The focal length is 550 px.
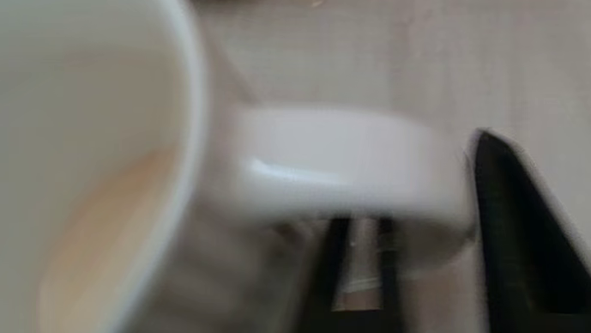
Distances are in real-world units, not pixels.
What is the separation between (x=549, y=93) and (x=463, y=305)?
0.068 meters

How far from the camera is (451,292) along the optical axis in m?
0.143

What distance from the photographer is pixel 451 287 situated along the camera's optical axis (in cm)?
14.3

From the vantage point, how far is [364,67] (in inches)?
6.78

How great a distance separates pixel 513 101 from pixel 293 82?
0.224 ft

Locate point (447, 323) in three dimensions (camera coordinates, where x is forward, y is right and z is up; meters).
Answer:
(0.140, 0.040, -0.041)

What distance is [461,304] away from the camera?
0.140 meters

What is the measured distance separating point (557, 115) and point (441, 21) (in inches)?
1.89

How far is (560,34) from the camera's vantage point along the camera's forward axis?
160 millimetres

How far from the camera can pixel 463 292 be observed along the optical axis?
5.57 inches

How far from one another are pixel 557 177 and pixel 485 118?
0.027 meters

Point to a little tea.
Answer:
[93,256]

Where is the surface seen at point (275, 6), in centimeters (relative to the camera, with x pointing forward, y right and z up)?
(18.8, -0.6, 5.4)

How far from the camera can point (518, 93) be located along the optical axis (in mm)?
157

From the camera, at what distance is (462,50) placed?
166mm
